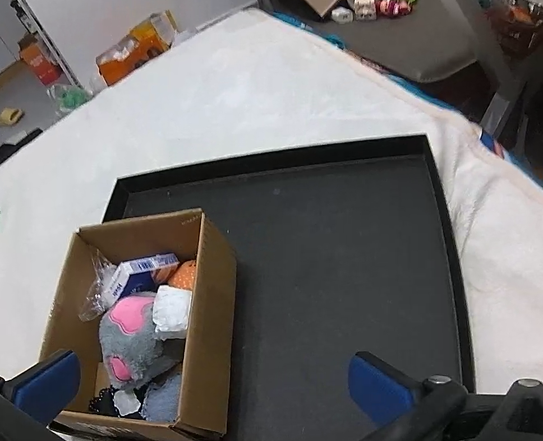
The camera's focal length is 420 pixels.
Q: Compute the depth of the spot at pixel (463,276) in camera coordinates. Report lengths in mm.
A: 399 millimeters
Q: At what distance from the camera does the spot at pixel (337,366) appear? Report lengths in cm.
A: 37.6 centimeters
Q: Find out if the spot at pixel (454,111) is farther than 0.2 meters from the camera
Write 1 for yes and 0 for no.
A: 1
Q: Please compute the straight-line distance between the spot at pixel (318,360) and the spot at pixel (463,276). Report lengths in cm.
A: 17.2 centimeters
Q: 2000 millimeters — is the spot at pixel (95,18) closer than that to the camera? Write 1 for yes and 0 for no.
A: 1
